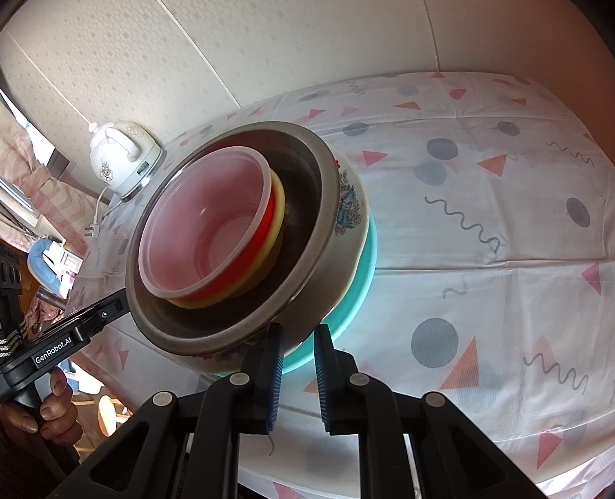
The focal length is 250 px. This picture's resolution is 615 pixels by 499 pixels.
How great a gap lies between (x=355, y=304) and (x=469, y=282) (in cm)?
8.0

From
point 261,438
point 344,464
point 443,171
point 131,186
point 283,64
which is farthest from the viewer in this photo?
point 131,186

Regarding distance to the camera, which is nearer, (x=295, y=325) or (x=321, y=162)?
(x=295, y=325)

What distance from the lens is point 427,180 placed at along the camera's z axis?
0.191 meters

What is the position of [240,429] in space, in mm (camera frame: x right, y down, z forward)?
(-20, 54, 60)

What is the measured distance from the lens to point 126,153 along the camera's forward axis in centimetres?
38.1

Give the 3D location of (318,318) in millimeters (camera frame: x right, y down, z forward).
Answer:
(5, 32, 115)

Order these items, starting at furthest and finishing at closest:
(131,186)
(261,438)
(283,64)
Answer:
(131,186), (283,64), (261,438)

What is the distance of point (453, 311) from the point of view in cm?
13.7

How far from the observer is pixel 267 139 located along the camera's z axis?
0.170 metres

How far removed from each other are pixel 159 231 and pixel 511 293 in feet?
0.853

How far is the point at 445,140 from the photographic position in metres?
0.205

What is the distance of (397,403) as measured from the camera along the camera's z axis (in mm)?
67

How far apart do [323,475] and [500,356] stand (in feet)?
0.439

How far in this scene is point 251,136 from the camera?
0.577 feet

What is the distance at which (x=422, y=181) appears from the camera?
7.58 inches

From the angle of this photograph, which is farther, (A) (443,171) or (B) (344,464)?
(A) (443,171)

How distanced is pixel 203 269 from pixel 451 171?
0.733 feet

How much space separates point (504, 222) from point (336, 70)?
379 mm

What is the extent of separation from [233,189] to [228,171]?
0.015 metres

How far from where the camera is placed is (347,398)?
6.9 centimetres

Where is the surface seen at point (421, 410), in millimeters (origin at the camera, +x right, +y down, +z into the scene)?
(37, 50, 62)
